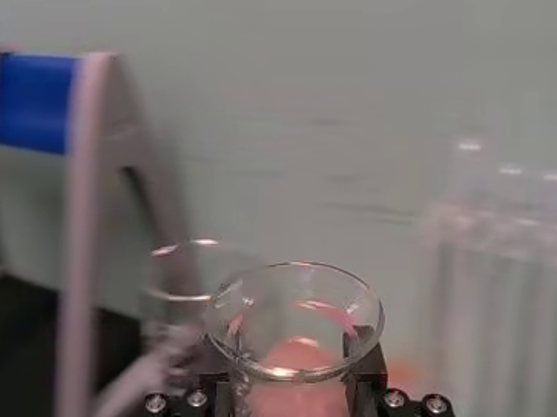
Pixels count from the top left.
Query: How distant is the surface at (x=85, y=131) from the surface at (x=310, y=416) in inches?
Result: 11.8 inches
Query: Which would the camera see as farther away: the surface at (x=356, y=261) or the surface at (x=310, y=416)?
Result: The surface at (x=356, y=261)
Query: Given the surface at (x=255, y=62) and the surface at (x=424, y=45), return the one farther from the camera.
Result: The surface at (x=255, y=62)
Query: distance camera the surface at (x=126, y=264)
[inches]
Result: 23.0 inches
